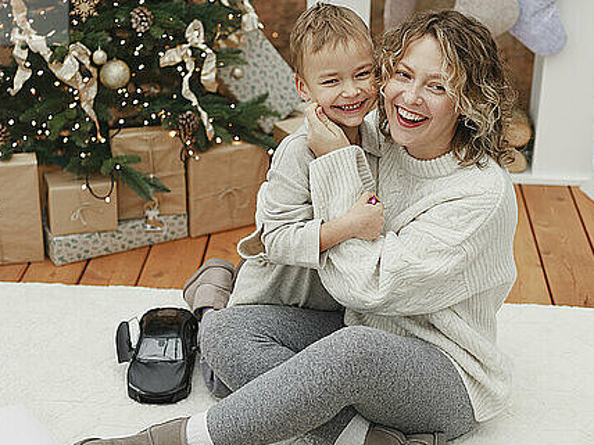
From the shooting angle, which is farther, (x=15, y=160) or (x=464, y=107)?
(x=15, y=160)

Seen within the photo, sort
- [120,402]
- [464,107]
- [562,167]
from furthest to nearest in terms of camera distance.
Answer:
[562,167] → [120,402] → [464,107]

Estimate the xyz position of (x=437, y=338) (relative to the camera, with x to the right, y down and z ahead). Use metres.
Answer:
(0.26, 0.21, 1.77)

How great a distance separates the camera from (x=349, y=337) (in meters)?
1.65

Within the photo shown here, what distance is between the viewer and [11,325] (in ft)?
7.57

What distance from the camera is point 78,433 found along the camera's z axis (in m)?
1.91

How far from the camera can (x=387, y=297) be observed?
5.50ft

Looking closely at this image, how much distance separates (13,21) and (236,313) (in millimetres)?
1137

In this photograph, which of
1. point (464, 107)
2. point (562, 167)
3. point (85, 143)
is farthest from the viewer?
point (562, 167)

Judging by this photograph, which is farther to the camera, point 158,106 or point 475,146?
point 158,106

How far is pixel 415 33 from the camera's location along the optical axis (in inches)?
66.4

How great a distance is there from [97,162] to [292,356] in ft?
3.45

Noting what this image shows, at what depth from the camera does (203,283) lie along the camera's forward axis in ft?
7.44

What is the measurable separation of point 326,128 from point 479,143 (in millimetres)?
275

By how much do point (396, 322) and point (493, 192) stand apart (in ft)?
1.00

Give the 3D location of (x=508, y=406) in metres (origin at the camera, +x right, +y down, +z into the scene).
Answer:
(0.44, 0.39, 2.03)

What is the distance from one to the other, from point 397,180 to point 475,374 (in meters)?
0.39

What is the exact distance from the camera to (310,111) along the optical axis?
178cm

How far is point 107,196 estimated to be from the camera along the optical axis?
264cm

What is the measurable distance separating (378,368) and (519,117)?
76.6 inches

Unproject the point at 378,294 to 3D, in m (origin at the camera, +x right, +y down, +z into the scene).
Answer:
(0.14, 0.13, 1.68)

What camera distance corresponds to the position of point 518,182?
3326 mm

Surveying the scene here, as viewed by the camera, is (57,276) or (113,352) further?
(57,276)
